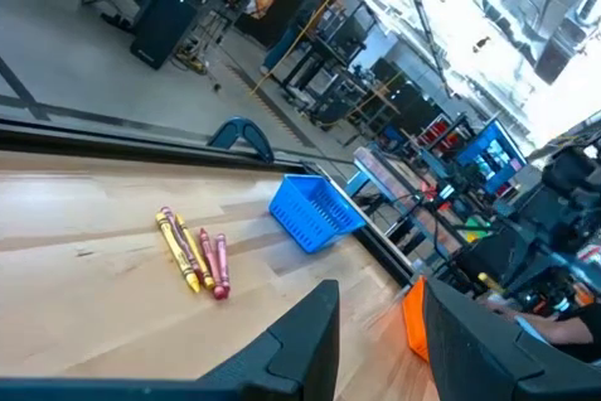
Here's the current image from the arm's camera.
(1) Cutting the print down the middle and keeping only the left piece, would you still have most of the yellow crayon at [163, 221]?
Solution: Yes.
(2) Which way should the wrist camera pan, right or left, to bring the yellow crayon at [163, 221] to the middle of the image?
Solution: Left.
(3) If the gripper was sweeping leftward in the camera view to line up with the red crayon at [218, 290] and stopped now, which describes its error, overshot or stopped short?
Solution: Stopped short.
